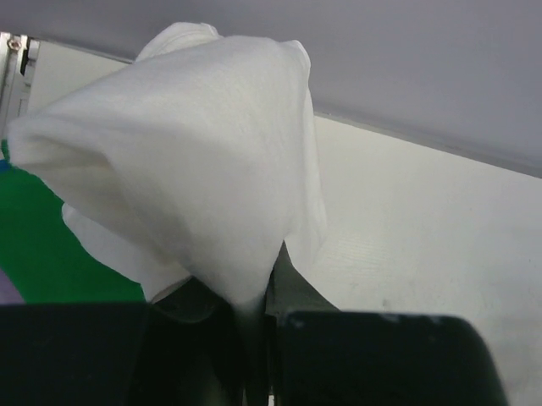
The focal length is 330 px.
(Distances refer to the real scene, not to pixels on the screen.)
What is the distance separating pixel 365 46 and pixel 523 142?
0.379 meters

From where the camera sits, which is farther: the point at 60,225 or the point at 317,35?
the point at 317,35

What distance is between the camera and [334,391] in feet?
0.093

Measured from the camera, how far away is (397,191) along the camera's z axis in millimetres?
517

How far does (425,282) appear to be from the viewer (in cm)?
52.4

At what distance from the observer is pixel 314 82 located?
39.8cm

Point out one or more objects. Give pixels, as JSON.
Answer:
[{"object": "white t-shirt", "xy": [191, 161]}]

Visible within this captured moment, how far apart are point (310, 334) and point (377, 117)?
498 mm

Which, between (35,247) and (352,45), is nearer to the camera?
(35,247)

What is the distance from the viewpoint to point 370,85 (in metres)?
0.389

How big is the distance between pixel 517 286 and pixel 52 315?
0.764m

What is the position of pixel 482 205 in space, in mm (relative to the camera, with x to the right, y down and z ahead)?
(382, -2, 591)

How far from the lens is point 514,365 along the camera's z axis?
0.586m

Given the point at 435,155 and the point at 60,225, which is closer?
the point at 60,225

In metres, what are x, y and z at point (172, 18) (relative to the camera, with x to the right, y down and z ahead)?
(-0.088, -0.172, 0.301)

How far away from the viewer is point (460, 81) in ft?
1.181

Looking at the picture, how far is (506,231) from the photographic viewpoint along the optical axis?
2.004ft

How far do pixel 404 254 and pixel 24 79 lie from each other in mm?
528
